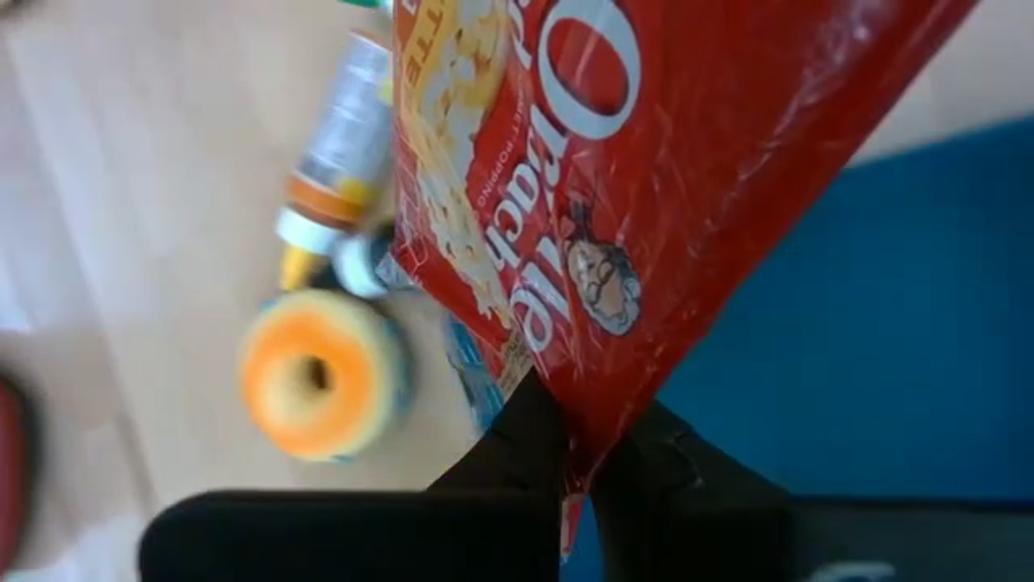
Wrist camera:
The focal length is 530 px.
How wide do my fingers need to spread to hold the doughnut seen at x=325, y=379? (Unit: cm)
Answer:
8.1 centimetres, roughly.
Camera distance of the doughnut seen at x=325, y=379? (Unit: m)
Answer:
Roughly 0.255 metres.
